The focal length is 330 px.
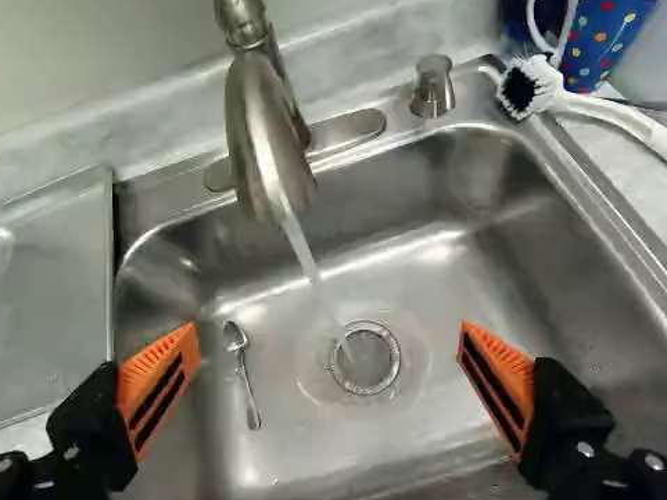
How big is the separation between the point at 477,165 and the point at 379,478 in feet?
1.469

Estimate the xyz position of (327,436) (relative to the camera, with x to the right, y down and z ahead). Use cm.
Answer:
(-0.8, 27.8, 48.7)

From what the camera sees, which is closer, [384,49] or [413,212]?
[384,49]

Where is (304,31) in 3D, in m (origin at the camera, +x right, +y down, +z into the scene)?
(-0.037, -0.278, 0.421)

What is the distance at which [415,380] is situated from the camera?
50.6cm

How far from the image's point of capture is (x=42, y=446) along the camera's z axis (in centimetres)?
32.9

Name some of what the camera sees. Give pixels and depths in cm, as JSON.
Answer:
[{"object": "wall", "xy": [33, 20], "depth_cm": 33.3}, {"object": "faucet", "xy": [262, 137], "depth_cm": 19.5}, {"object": "tray", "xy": [33, 312], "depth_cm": 40.0}, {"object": "sink", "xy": [494, 193], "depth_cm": 47.5}, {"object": "spotted cup", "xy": [624, 20], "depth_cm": 33.0}]

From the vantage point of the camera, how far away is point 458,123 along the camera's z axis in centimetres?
43.4

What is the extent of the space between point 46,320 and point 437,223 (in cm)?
56.6

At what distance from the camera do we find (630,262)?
323 mm

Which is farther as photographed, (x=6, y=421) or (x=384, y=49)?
(x=384, y=49)

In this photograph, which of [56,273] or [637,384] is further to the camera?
[56,273]

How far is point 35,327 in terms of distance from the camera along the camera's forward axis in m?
0.389

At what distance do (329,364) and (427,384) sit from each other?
6.05 inches

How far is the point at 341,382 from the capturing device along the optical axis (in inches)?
20.50

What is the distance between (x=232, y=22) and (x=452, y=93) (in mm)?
272

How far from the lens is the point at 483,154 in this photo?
44.7cm

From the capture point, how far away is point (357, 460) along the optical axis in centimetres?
46.6
